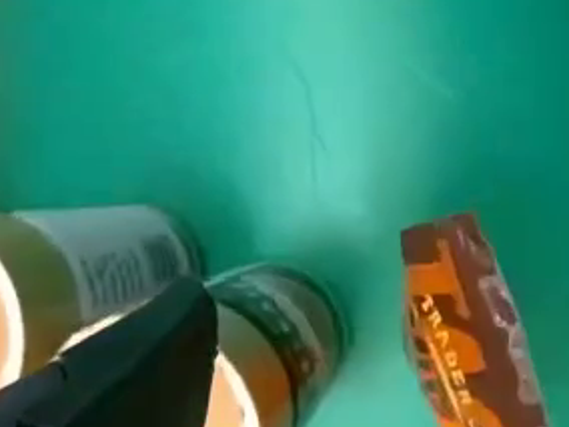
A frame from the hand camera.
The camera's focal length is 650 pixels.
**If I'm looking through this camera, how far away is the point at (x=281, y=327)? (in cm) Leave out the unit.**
16.1

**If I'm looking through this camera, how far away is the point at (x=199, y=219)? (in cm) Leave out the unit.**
24.6

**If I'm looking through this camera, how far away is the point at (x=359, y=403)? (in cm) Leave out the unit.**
23.2

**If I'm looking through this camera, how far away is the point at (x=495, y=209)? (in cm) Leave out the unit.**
21.6

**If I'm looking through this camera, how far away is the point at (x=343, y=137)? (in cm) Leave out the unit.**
22.9

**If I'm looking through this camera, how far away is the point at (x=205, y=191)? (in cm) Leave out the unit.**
24.5

